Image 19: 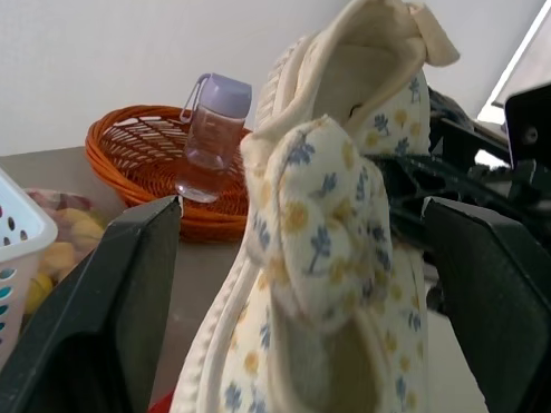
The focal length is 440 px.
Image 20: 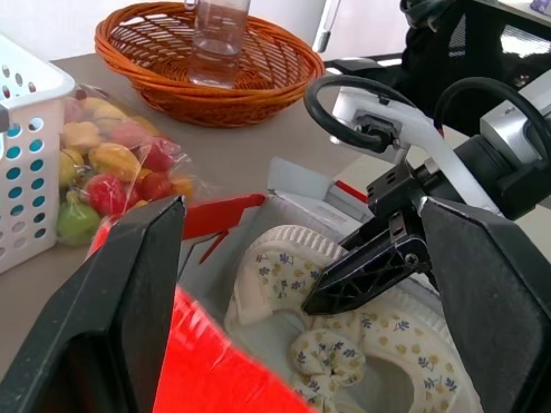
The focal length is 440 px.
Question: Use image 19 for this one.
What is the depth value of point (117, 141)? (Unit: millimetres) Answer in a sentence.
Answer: That's 537 millimeters.

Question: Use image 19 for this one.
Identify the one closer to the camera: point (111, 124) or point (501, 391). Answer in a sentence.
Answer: Point (501, 391) is nearer the lens.

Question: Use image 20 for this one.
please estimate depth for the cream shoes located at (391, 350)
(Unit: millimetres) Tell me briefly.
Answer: 229 millimeters or so.

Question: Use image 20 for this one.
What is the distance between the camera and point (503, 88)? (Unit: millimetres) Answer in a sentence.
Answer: I'd estimate 213 millimeters.

